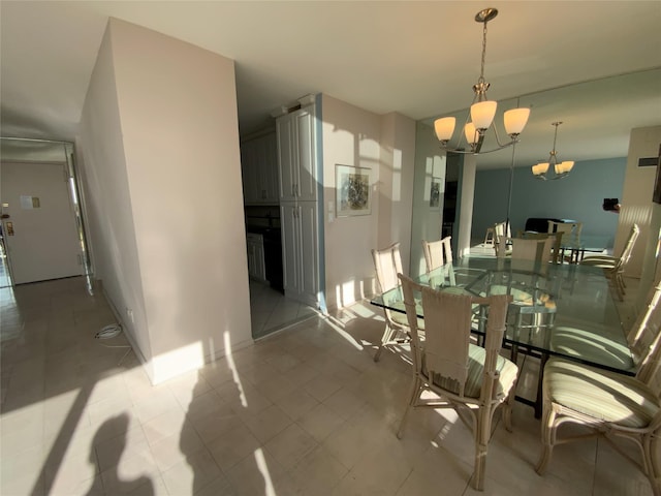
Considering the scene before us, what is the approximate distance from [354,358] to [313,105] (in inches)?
103

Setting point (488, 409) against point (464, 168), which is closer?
point (488, 409)

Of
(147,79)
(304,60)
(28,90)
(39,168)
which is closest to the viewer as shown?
(147,79)

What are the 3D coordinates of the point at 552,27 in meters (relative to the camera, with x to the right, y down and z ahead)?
(1.47, -1.46, 1.76)

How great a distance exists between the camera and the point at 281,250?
386 cm

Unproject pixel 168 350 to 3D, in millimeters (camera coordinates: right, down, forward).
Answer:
(-1244, 791, 2039)

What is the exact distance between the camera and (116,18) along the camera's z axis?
5.36ft

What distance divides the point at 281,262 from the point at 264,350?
165 centimetres

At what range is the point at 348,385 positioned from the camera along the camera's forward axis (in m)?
1.97

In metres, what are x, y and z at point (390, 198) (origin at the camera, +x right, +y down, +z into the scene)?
(0.81, -0.66, 3.57)

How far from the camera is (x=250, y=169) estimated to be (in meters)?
4.60

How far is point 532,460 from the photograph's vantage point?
139 cm

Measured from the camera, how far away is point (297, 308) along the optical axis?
11.1 ft

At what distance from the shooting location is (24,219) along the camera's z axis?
181 inches

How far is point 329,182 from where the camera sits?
302 centimetres

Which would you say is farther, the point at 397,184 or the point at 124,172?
the point at 397,184

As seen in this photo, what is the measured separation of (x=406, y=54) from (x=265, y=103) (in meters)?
1.72

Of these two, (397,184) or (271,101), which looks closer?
(271,101)

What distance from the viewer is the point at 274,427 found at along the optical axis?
161cm

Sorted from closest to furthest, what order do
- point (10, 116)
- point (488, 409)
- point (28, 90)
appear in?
1. point (488, 409)
2. point (28, 90)
3. point (10, 116)

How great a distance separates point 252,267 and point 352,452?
11.4ft

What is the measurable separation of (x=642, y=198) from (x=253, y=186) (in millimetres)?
4787

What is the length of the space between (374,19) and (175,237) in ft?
6.58
